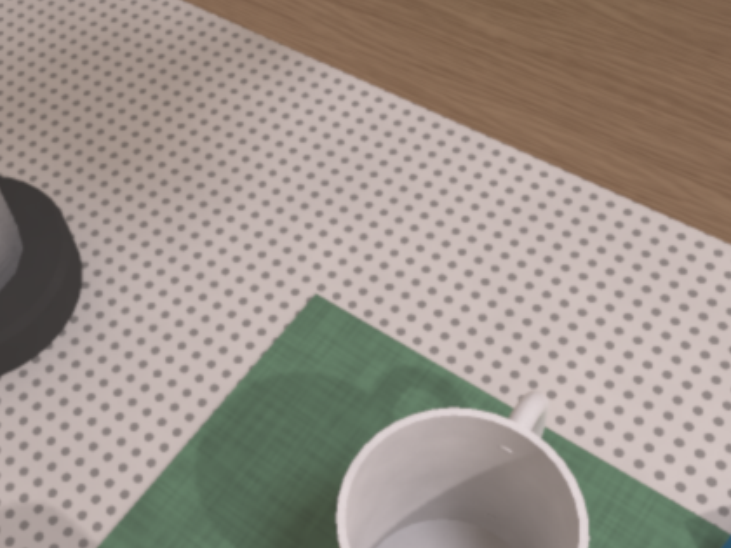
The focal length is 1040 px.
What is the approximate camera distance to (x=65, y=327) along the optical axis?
0.558 m

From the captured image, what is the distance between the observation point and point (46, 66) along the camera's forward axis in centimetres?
67.4

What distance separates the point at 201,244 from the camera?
0.588 m

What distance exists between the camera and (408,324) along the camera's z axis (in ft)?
1.820

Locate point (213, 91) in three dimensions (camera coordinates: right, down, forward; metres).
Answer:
(-0.097, -0.116, 0.656)

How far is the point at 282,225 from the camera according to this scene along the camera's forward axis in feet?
1.950

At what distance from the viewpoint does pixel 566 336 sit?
1.800 ft

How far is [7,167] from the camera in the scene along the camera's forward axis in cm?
62.5

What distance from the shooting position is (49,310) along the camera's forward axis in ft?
1.749

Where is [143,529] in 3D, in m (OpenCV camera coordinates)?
(-0.106, 0.123, 0.490)

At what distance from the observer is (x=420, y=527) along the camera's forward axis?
48.5cm

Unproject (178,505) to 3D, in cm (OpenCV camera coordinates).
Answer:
(-9.0, 11.2, 49.7)
